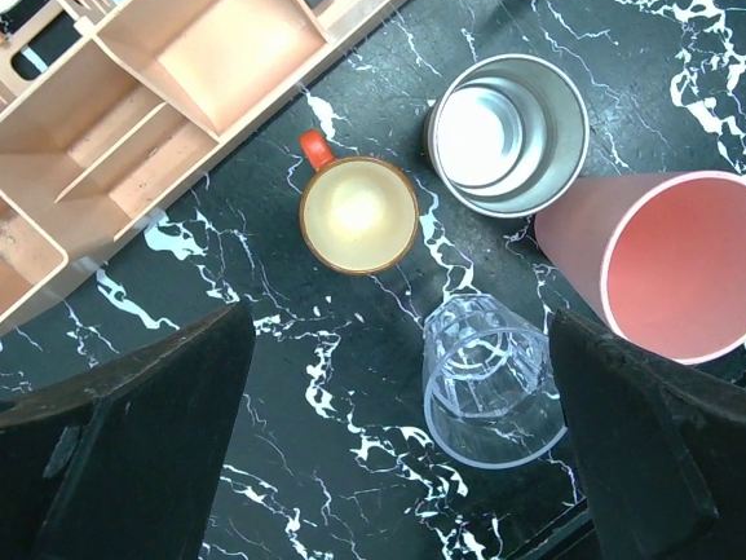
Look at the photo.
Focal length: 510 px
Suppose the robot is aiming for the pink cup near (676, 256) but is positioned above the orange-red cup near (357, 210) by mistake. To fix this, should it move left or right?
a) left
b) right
b
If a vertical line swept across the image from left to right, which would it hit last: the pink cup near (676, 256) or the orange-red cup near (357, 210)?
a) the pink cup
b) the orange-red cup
a
